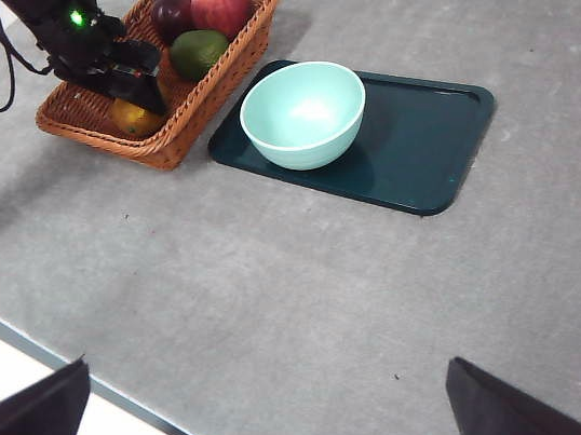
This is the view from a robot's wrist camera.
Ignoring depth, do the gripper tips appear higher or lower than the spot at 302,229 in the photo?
The gripper tips are lower in the photo.

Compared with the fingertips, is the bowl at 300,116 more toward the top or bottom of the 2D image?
The bowl at 300,116 is nearer the top of the 2D image than the fingertips.

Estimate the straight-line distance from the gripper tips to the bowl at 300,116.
17 inches away.

